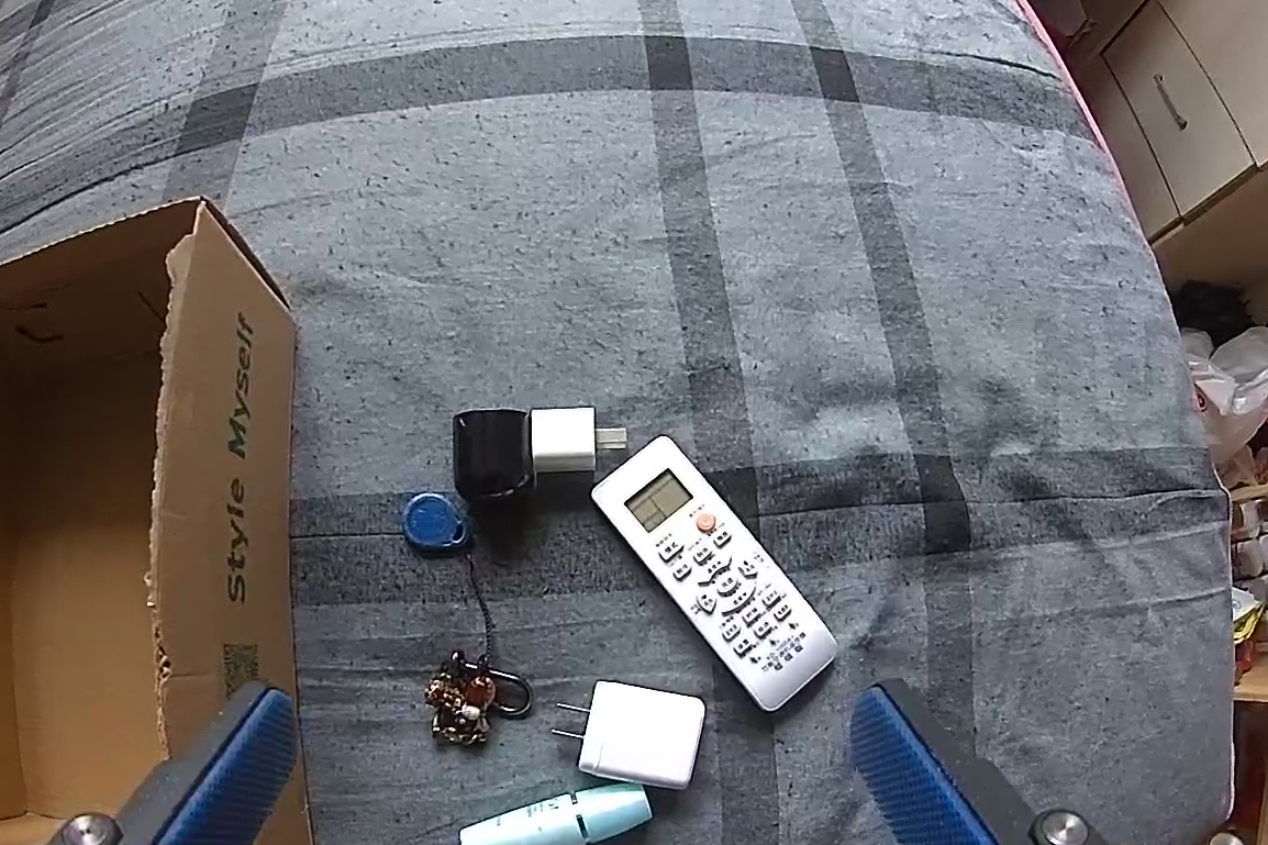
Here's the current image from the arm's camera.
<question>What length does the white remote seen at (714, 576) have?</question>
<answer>13.7 centimetres</answer>
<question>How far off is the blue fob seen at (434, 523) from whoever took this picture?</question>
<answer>31.8 centimetres</answer>
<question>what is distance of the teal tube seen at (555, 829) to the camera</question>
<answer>27.5 centimetres</answer>
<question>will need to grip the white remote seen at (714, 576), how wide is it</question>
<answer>4.7 centimetres</answer>
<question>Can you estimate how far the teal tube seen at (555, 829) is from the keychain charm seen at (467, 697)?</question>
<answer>7.3 centimetres</answer>
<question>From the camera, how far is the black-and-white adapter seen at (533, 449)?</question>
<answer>31.1 centimetres</answer>
